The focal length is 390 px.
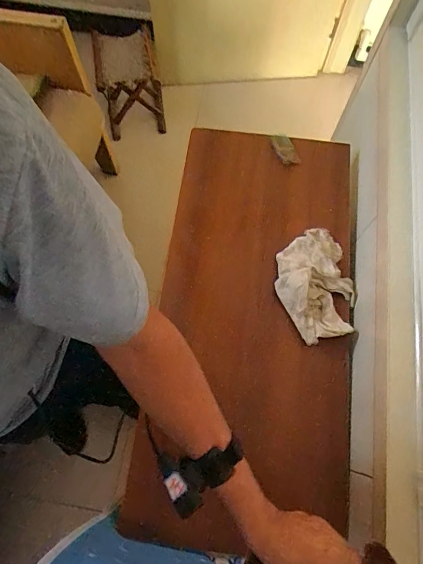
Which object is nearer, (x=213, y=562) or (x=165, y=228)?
(x=213, y=562)

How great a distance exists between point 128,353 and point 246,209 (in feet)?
1.973

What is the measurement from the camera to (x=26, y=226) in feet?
0.764

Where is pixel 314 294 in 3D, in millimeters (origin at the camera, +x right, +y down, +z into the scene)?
(212, 26, 794)

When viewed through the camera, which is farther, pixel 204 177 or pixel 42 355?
pixel 204 177

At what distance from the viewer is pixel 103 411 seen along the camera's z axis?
109.7 cm

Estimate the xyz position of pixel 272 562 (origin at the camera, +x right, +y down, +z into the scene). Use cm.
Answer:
(6.4, 29.3, 40.3)

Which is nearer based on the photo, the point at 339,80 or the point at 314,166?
the point at 314,166

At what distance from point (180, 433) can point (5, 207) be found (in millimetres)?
312

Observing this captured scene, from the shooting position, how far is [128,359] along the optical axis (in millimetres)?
415

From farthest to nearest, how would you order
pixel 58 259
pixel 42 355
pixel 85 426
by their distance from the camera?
1. pixel 85 426
2. pixel 42 355
3. pixel 58 259

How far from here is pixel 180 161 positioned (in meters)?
1.781

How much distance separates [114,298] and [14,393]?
0.747 feet

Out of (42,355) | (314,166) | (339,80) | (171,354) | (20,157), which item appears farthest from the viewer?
(339,80)

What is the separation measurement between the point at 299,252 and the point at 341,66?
1245 mm

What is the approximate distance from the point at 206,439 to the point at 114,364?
0.131 meters

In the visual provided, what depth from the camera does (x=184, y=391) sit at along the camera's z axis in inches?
16.48

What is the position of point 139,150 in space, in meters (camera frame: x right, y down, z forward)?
(-0.339, -0.616, 1.808)

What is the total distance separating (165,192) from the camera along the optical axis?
1.835m

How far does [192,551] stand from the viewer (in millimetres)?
653

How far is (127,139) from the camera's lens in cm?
179.5

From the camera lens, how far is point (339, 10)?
4.490ft

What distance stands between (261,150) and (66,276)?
736mm
